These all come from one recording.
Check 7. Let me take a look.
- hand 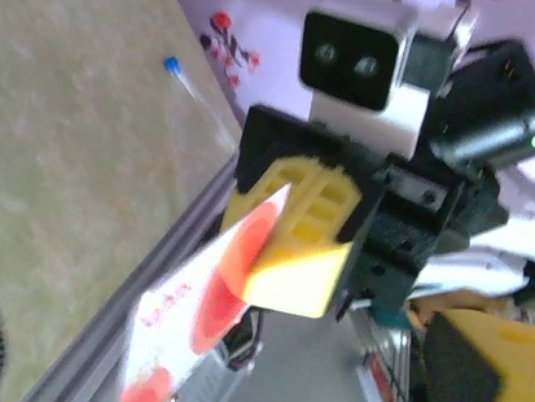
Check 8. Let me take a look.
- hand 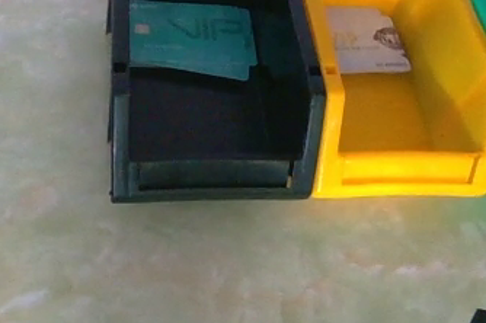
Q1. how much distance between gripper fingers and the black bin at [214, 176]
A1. 237mm

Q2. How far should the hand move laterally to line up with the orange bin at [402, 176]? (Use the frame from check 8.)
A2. 129mm to the right

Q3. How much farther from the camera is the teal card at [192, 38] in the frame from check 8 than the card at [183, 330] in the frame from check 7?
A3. 272mm

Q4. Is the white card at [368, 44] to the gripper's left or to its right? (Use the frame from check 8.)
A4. Right

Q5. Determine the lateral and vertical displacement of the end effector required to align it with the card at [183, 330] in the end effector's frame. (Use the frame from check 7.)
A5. 8mm to the left and 42mm down

